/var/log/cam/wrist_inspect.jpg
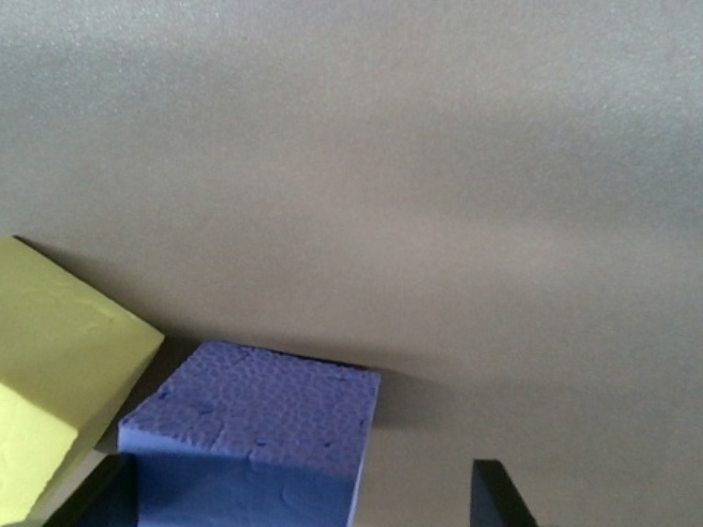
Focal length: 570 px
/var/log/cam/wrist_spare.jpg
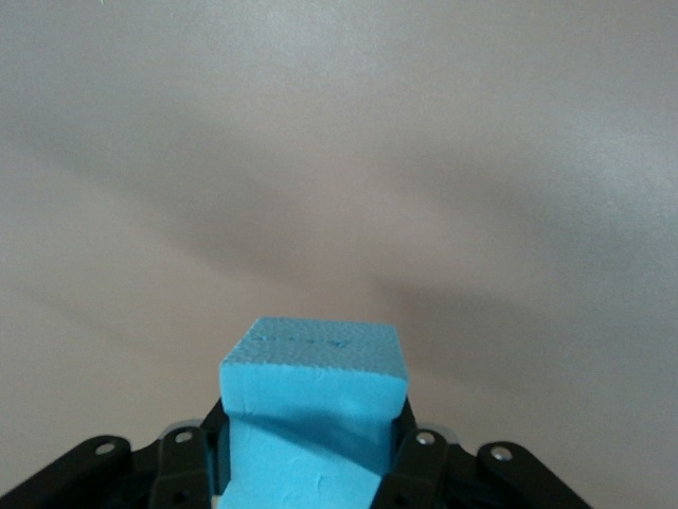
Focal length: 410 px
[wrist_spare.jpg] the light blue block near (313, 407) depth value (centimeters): 12
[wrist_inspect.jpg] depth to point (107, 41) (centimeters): 17
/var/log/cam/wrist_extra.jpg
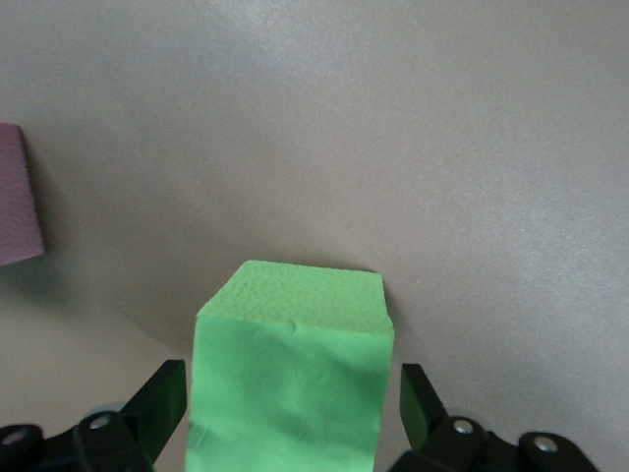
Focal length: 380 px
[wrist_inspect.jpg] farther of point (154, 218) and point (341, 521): point (154, 218)
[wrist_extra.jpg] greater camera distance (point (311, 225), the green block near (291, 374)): point (311, 225)
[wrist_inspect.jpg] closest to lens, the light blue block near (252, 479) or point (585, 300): light blue block near (252, 479)
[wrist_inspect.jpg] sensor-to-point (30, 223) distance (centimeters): 19
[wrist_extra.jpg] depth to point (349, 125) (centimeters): 15
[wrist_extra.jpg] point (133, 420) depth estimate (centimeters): 12
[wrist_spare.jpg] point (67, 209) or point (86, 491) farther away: point (67, 209)
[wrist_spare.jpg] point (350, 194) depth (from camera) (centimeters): 28
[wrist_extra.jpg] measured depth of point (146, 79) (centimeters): 16
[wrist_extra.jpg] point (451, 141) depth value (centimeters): 15
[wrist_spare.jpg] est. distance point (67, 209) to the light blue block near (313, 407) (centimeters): 30
